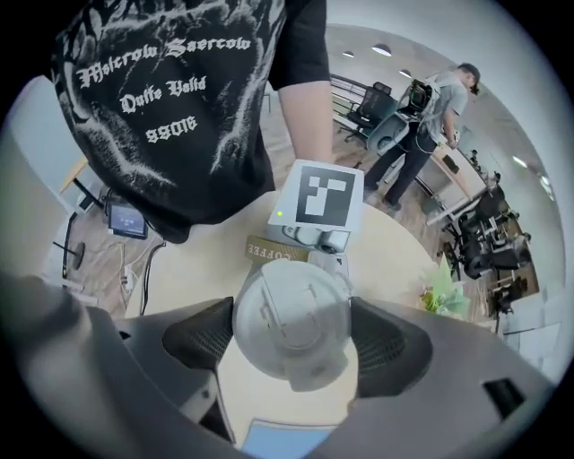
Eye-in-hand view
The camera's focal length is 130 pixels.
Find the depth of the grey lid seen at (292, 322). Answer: About 7.2 cm from the camera.
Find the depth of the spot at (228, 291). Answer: About 24.6 cm from the camera.
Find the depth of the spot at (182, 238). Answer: About 27.0 cm from the camera.
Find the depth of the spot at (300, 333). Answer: About 7.0 cm from the camera.
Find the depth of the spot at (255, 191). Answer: About 32.8 cm from the camera.
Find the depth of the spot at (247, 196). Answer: About 32.2 cm from the camera.
